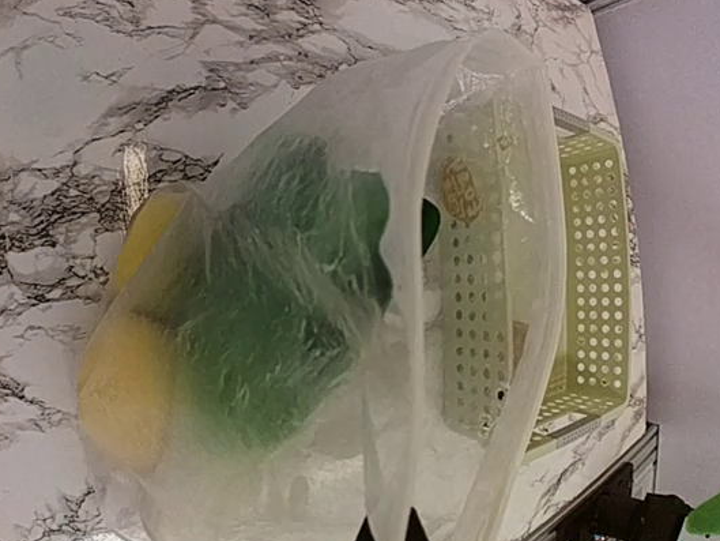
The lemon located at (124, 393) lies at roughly 198 mm from the camera.
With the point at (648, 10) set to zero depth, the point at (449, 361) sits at -169 mm.
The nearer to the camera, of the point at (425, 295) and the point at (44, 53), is the point at (44, 53).
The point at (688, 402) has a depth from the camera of 581 mm.
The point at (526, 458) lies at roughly 321 mm from the camera.
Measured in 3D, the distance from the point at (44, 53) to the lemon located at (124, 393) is 224 mm.
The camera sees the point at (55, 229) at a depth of 239 mm.
